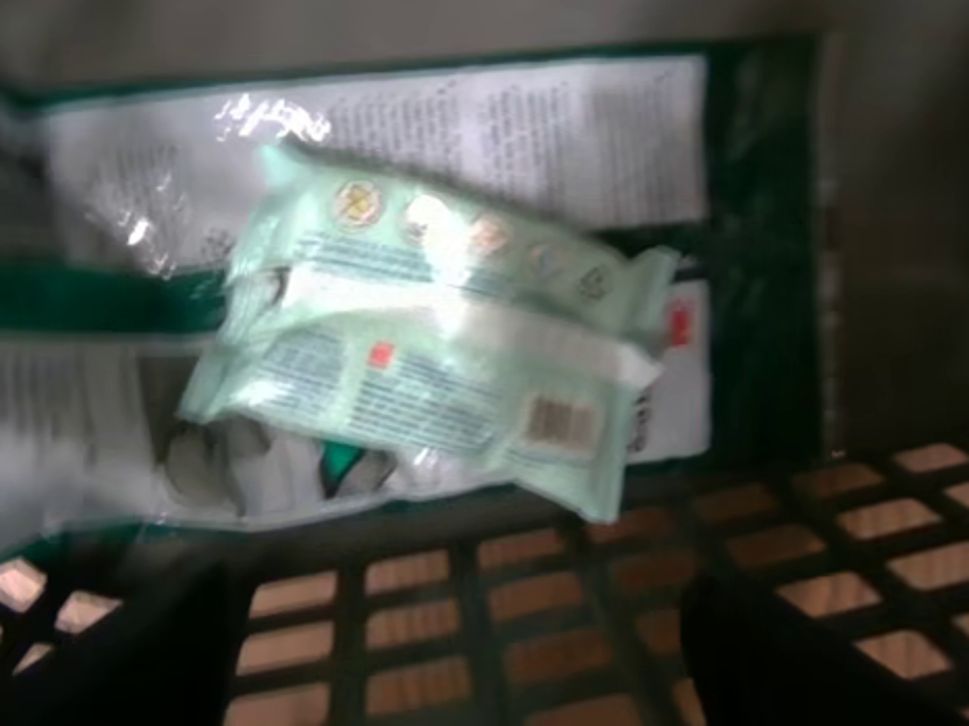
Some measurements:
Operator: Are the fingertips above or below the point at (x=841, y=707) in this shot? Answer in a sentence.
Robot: The fingertips appear above the point at (x=841, y=707) in the shot.
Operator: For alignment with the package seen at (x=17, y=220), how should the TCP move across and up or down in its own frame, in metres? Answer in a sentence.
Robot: The in-plane displacement from the gripper axis to the package seen at (x=17, y=220) amounts to 0.117 meters to the left and 0.025 meters up.
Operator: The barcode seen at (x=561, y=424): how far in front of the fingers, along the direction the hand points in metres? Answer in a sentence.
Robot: Along the gripper's pointing direction, the barcode seen at (x=561, y=424) lies ahead of the fingertips by 0.100 meters.
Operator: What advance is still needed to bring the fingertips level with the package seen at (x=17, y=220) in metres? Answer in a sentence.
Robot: The forward offset of the package seen at (x=17, y=220) from the gripper's fingertips along the approach axis is 0.106 meters.
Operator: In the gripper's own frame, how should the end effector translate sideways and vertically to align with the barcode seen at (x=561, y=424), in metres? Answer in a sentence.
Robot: The alignment correction needed for the barcode seen at (x=561, y=424) in the gripper's own frame is 0.032 meters to the right and 0.035 meters down.
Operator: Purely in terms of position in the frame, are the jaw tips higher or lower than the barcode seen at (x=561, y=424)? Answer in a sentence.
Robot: In the frame, the jaw tips appear lower than the barcode seen at (x=561, y=424).
